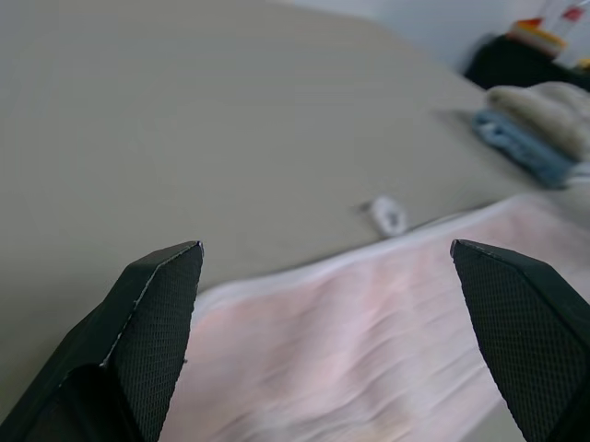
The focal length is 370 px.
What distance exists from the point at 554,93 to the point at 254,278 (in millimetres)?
528

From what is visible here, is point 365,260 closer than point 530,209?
Yes

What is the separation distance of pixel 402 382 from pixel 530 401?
4.71 inches

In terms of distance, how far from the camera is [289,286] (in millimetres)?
207

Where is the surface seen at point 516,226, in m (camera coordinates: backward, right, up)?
(-0.344, 0.211, -0.003)

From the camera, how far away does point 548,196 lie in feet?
1.45

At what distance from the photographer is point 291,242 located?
0.24m

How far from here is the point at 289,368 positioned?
0.17m

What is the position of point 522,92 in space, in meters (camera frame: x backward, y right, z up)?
(-0.492, 0.310, 0.179)

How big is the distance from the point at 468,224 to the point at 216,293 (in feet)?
0.74

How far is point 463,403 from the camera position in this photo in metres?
0.18

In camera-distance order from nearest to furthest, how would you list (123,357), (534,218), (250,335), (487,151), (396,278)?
1. (123,357)
2. (250,335)
3. (396,278)
4. (534,218)
5. (487,151)

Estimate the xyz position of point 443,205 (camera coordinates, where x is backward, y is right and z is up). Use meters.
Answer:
(-0.336, 0.137, 0.016)

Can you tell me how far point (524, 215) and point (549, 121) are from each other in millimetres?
170

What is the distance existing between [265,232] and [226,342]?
0.273ft

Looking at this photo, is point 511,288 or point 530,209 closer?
point 511,288

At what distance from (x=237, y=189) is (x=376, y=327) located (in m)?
0.13

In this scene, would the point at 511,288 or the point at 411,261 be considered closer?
the point at 511,288

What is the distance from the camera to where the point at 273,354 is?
0.17m

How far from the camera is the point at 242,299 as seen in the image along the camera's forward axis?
0.624ft

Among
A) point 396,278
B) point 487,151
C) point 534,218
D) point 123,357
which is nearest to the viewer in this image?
point 123,357

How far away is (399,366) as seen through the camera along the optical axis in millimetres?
185

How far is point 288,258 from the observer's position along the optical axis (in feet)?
0.74
